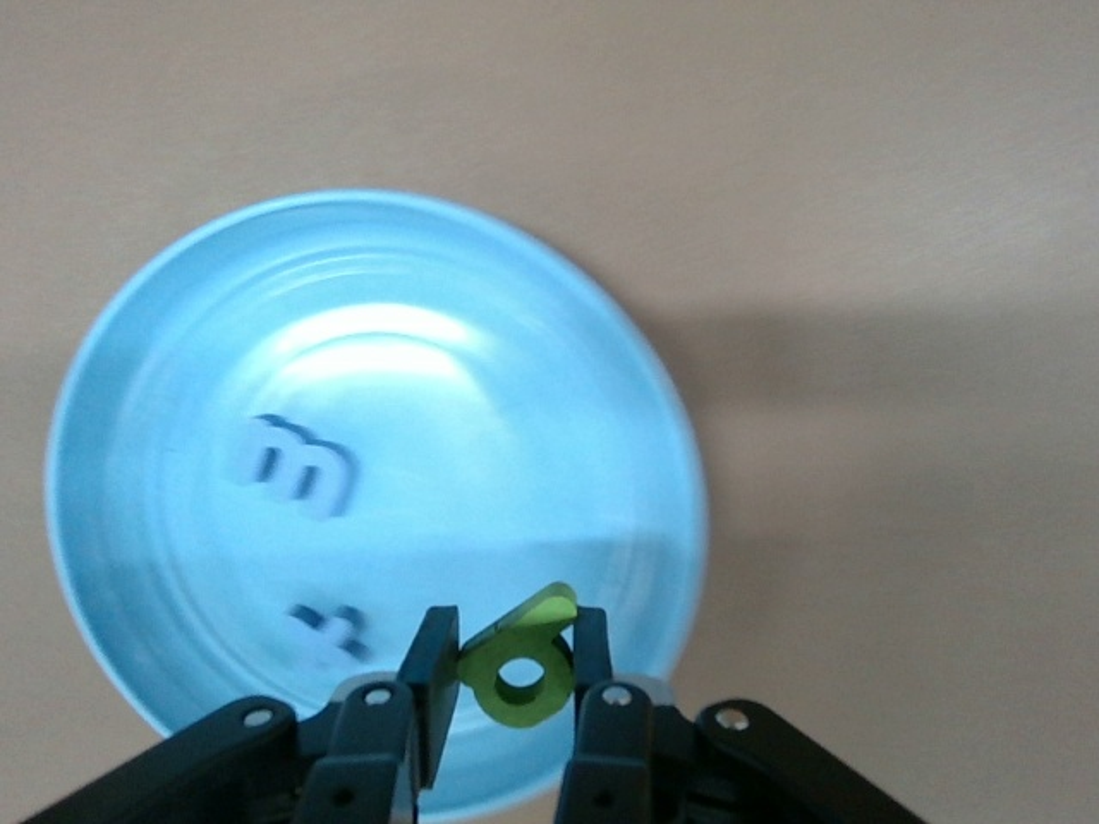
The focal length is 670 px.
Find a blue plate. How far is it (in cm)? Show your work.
Location: (361, 411)
Opposite edges: (46, 485), (682, 410)
Apparent size = √((682 − 46)² + (485 − 410)²) = 640 px
Actual size ≈ 19.3 cm
Distance from the camera = focal length × actual size / apparent size = 670 × 19.3 / 640 = 20.2 cm
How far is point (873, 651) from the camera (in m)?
0.225
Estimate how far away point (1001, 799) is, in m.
0.232
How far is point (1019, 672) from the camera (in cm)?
22.4
